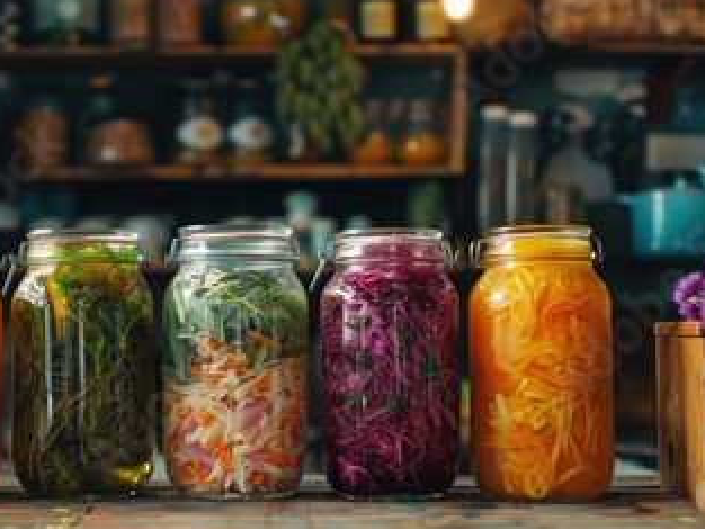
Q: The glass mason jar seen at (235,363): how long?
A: 18 centimetres
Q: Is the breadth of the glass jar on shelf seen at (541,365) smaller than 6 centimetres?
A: no
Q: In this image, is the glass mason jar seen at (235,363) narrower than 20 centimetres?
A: yes
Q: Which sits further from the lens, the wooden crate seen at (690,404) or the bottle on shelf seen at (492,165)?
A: the bottle on shelf
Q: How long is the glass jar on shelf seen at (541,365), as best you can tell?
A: 18 centimetres
